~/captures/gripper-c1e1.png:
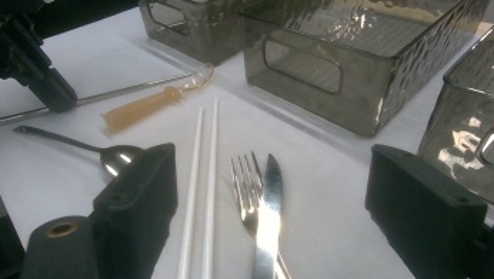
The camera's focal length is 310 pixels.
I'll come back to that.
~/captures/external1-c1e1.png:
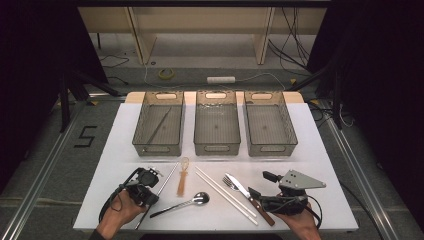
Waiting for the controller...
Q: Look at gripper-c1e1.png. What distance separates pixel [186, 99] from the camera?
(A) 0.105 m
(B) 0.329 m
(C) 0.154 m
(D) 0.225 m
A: B
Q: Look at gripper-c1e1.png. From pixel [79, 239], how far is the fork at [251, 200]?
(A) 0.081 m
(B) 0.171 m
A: B
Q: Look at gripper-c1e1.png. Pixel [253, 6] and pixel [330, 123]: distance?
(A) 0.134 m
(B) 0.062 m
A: A
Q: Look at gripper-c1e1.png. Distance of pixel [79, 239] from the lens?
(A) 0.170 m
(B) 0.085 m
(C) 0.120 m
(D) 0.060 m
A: D
